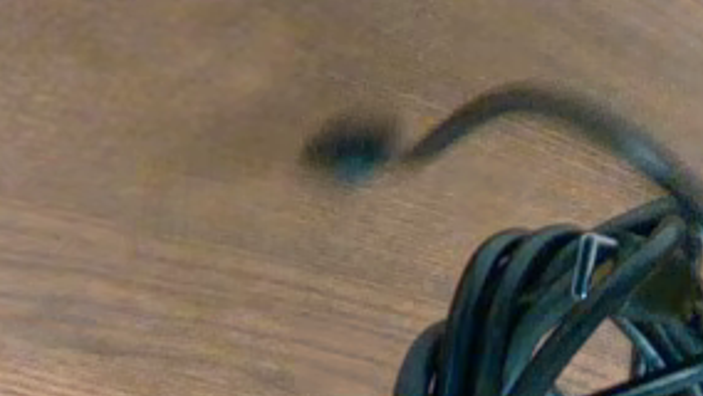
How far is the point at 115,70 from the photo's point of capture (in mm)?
256

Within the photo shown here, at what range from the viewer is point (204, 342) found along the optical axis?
24.8 cm

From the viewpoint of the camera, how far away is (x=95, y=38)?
257mm

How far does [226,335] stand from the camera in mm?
249

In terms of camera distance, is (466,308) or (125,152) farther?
(125,152)

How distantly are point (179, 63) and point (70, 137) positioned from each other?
3.9 cm

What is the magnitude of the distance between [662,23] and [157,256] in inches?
8.09

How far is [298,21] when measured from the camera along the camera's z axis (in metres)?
0.27

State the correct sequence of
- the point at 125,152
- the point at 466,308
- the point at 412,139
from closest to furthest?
the point at 466,308 → the point at 125,152 → the point at 412,139

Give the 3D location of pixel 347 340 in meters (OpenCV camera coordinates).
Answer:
(-0.001, 0.046, 0.257)

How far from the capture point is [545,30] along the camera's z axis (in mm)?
294

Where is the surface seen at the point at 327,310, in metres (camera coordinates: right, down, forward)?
(-0.007, 0.036, 0.258)

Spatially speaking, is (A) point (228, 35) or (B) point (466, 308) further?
(A) point (228, 35)

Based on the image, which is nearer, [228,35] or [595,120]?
[228,35]

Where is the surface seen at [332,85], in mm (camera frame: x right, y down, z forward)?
(-5, -36, 271)

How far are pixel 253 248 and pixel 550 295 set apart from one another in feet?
0.52

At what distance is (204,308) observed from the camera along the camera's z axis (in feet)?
0.82

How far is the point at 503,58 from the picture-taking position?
28.8 centimetres

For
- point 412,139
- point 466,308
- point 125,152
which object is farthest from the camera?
point 412,139

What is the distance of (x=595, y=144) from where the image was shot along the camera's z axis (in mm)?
291

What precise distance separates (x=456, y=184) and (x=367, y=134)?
0.113ft

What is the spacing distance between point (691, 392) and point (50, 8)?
0.21m

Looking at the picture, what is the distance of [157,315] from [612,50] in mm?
188
